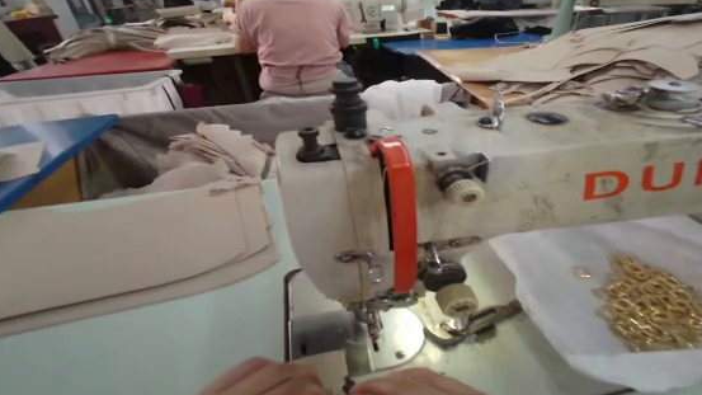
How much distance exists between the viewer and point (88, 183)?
101.0 centimetres

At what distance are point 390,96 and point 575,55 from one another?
46.9cm

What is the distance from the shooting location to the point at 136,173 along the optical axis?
1039 mm

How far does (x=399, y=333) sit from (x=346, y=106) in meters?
0.238

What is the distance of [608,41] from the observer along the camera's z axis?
0.837 meters

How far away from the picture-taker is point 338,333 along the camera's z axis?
34.4 centimetres

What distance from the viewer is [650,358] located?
27.3 cm

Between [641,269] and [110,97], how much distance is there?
4.498ft

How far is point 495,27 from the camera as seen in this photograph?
172.9cm

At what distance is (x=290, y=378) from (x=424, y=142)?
19.4cm

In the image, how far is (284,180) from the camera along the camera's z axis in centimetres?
19.1

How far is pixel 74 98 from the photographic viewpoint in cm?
124.0

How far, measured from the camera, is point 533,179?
0.648 feet

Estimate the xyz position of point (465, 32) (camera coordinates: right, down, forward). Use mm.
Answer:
(542, -1035, 1748)

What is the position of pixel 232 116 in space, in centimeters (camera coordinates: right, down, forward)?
(-28.1, -25.9, 97.6)

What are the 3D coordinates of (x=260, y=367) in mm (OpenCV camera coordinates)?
(-50, 126, 272)
